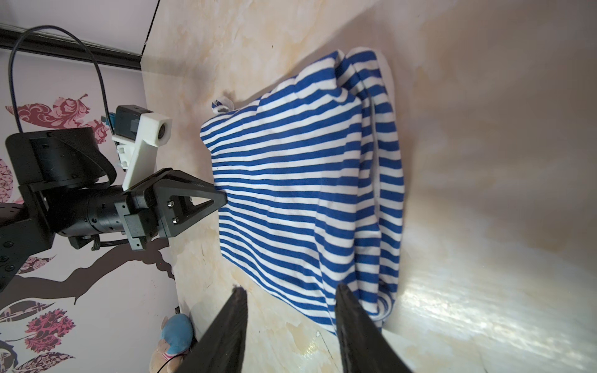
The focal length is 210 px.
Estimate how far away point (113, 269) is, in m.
0.587
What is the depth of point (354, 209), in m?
0.115
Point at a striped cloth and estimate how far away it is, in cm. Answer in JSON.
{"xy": [307, 167], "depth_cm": 15.7}
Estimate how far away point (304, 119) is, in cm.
14.7
